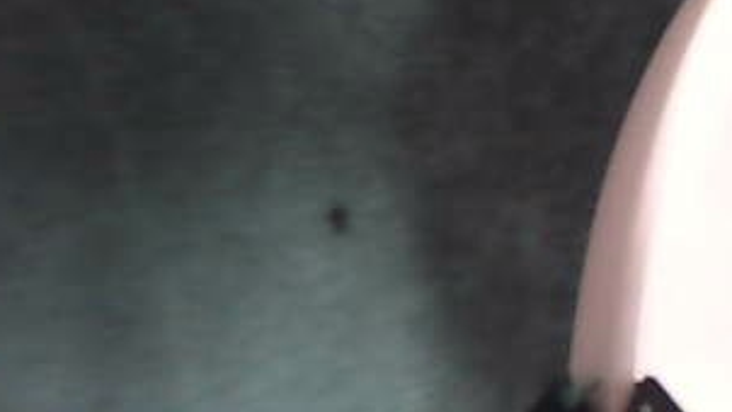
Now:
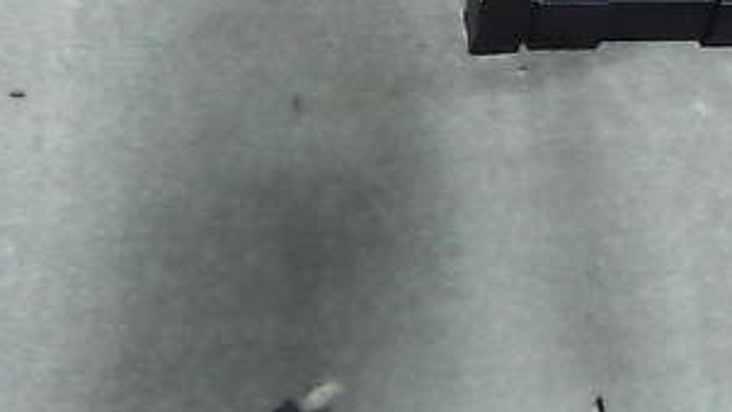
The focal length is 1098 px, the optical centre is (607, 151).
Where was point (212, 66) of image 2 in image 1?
out of view
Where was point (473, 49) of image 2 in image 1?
out of view
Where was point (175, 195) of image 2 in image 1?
out of view
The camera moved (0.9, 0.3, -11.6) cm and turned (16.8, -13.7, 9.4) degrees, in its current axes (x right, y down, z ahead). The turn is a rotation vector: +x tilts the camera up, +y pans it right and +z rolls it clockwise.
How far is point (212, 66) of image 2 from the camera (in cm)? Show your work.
In image 1: out of view, so can't triangulate
Depth ≈ 31.9 cm
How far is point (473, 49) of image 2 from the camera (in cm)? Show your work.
In image 1: out of view, so can't triangulate
Depth ≈ 34.1 cm
